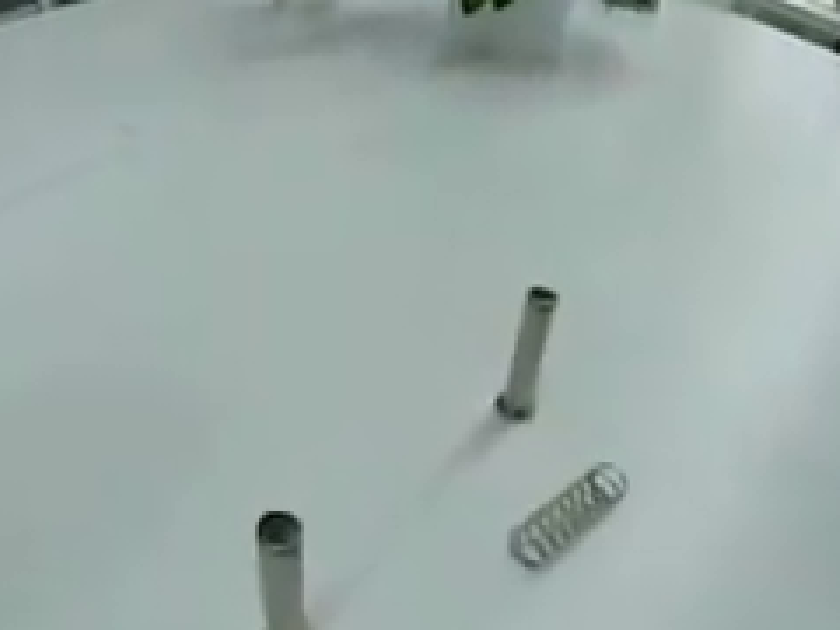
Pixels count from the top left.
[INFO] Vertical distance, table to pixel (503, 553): 0.00 meters
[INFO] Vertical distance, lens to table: 0.20 meters
